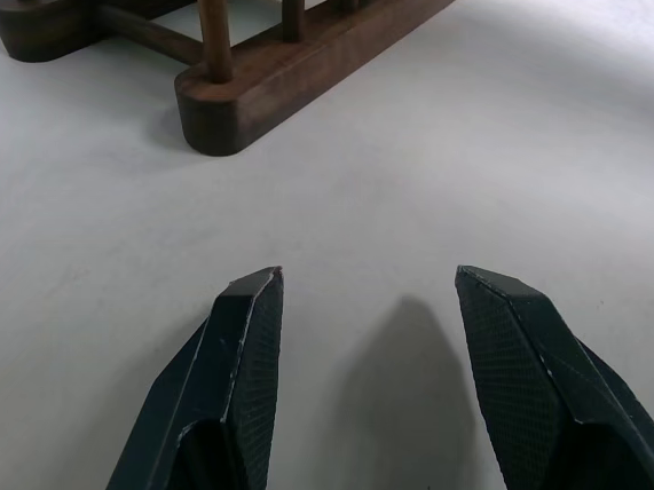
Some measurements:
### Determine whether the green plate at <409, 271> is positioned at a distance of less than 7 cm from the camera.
not in this picture

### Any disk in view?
no

